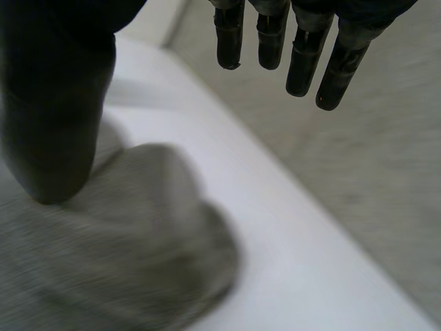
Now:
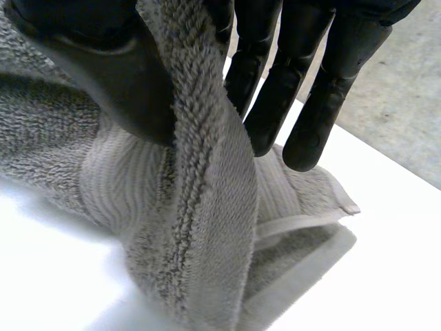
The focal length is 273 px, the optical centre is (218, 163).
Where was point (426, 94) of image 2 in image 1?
[390, 186]
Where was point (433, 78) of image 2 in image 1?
[398, 172]
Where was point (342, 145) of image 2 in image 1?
[298, 223]
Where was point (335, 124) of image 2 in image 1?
[303, 192]
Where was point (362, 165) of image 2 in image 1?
[310, 249]
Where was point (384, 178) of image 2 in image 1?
[329, 269]
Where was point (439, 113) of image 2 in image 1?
[399, 208]
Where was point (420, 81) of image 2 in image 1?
[386, 172]
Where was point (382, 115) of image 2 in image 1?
[347, 195]
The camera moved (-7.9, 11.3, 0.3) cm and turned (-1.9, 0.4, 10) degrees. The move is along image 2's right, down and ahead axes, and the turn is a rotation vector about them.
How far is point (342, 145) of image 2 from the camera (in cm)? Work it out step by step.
Match in image 1: (298, 223)
Lens distortion: small
Without the rotation = (298, 223) rotated by (1.9, -0.4, -10) degrees = (304, 199)
Shift in y = 199 - 145 = 54 px
Pixels from centre = 199 - 163 = 36 px
Depth = (focal length * move down - pixels from centre * move ahead) / shift = (273 * 11.3 - 36 * 0.3) / 54 = (3084.9 - 10.8) / 54 = 3074.1 / 54 = 56.9 cm
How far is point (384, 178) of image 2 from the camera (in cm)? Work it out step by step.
Match in image 1: (329, 269)
Lens distortion: small
Without the rotation = (329, 269) rotated by (1.9, -0.4, -10) degrees = (341, 238)
Shift in y = 238 - 178 = 60 px
Pixels from centre = 238 - 163 = 75 px
Depth = (focal length * move down - pixels from centre * move ahead) / shift = (273 * 11.3 - 75 * 0.3) / 60 = (3084.9 - 22.5) / 60 = 3062.4 / 60 = 51.0 cm
